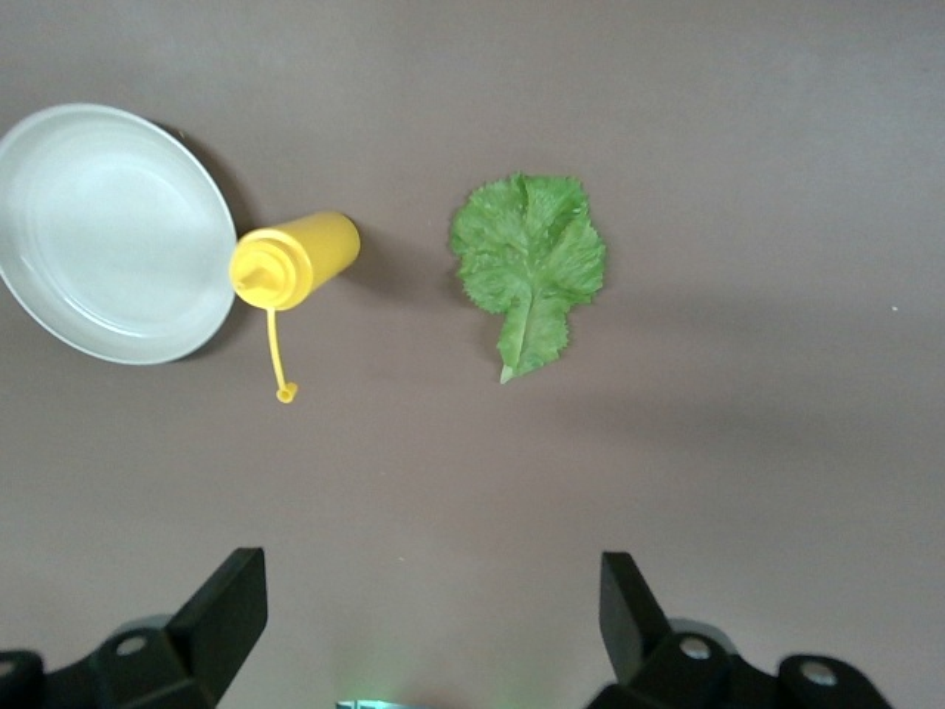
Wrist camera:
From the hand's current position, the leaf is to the right.
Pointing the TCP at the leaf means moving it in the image up.
